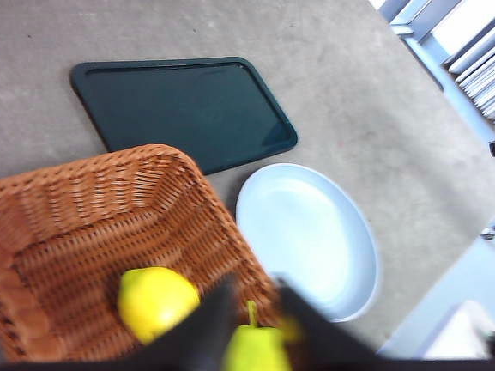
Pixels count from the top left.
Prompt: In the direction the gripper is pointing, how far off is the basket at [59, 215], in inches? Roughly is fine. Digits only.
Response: 7

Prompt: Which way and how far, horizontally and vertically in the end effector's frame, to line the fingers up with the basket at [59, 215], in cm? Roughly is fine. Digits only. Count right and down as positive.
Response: -16, 5

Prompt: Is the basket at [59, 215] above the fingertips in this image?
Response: yes

